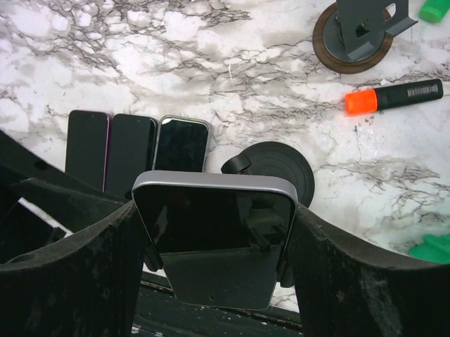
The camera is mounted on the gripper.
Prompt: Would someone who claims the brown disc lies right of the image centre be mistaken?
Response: no

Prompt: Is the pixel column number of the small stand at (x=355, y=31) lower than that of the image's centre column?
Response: no

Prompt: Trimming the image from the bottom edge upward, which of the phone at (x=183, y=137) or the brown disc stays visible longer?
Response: the brown disc

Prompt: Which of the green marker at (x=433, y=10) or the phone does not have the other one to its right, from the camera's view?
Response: the green marker

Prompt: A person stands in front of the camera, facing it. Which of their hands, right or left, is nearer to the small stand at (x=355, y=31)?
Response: left

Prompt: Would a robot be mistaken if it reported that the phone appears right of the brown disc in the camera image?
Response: yes

